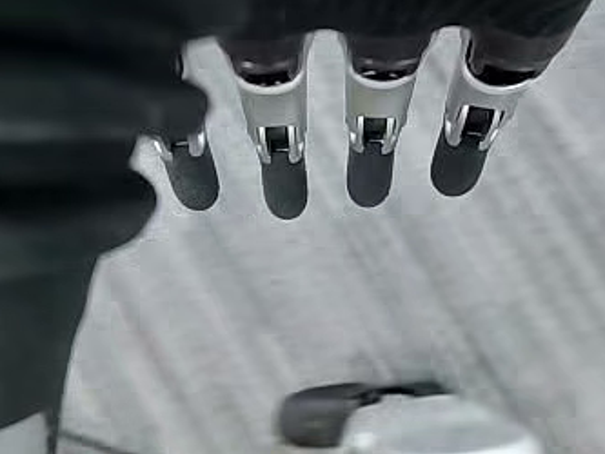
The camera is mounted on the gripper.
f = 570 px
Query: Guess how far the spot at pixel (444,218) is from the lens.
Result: Maybe 0.578 meters.
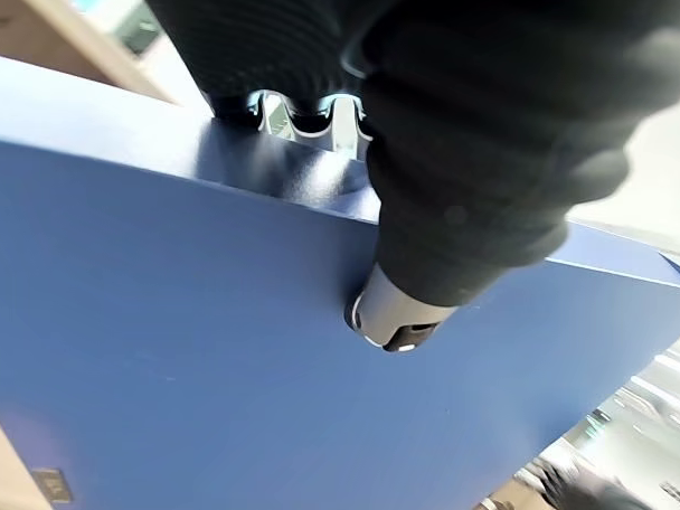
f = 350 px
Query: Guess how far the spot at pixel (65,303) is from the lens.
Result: Maybe 0.096 meters.
